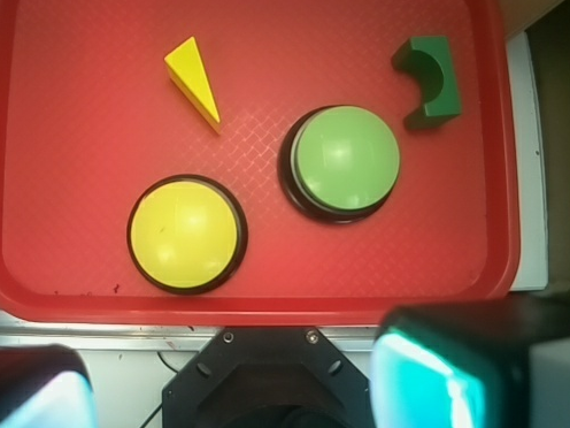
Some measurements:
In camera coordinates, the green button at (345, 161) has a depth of 10.2 inches.
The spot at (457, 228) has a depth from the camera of 12.0 inches.
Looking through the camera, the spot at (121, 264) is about 10.4 inches away.
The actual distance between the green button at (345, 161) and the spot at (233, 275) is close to 4.4 inches.
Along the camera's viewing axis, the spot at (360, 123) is 10.4 inches out.
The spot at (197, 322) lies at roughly 10.2 inches from the camera.
